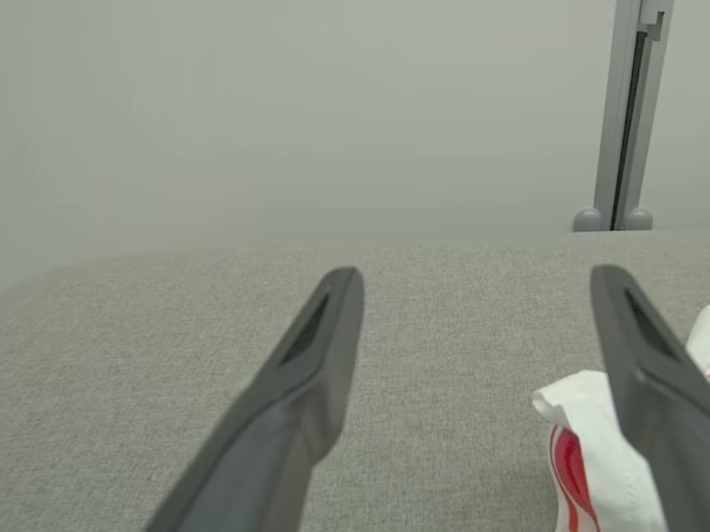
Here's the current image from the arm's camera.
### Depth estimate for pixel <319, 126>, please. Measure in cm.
~74.2 centimetres.

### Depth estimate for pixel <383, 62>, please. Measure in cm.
~69.0 centimetres.

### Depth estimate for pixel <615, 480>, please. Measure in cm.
~16.3 centimetres.

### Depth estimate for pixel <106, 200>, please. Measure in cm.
~83.5 centimetres.

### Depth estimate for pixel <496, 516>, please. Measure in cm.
~22.5 centimetres.

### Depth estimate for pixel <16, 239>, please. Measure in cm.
~88.6 centimetres.

